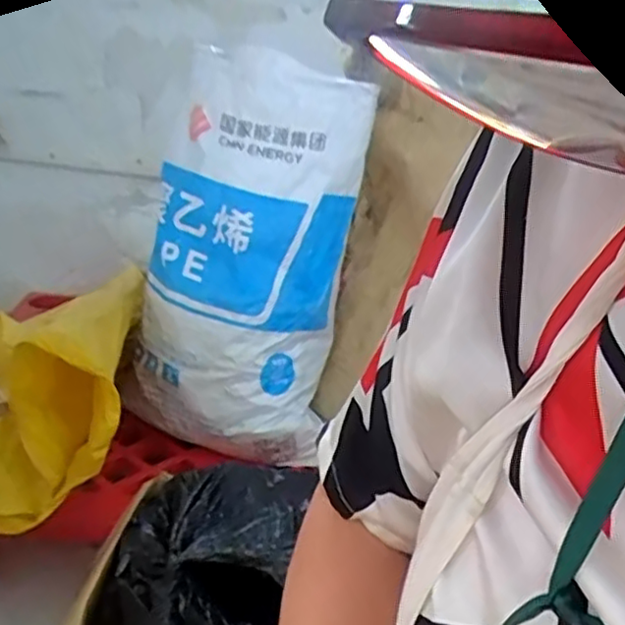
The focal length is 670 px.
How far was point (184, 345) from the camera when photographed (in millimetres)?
1181

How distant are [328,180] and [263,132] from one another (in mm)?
136

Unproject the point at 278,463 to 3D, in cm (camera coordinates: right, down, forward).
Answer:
(-6.4, 28.5, 126.1)

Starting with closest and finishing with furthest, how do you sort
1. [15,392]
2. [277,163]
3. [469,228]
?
[469,228] → [15,392] → [277,163]

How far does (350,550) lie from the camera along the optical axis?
1.235 feet

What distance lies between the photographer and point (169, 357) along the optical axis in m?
1.20

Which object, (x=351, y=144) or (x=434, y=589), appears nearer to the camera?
(x=434, y=589)

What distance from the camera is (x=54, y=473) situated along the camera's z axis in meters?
1.12

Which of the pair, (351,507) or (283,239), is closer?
(351,507)

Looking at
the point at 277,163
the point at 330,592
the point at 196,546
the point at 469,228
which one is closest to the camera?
the point at 469,228

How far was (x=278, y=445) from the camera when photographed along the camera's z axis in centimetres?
123.6

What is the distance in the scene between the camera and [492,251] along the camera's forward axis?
0.25 meters

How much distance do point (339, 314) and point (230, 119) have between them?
426 mm

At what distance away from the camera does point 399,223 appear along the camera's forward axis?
1.27 meters

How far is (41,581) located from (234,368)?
0.46 meters

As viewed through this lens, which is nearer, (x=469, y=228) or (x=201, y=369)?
(x=469, y=228)

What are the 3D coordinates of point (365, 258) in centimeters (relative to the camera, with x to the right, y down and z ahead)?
(11.2, -11.4, 141.8)

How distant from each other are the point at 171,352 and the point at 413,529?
885 mm

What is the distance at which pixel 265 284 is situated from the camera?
1.15 meters

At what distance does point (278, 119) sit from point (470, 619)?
1.01m

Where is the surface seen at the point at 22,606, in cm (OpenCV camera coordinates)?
(-45.2, 45.8, 103.9)

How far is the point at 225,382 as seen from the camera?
1180mm

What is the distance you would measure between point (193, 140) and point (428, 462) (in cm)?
93.9
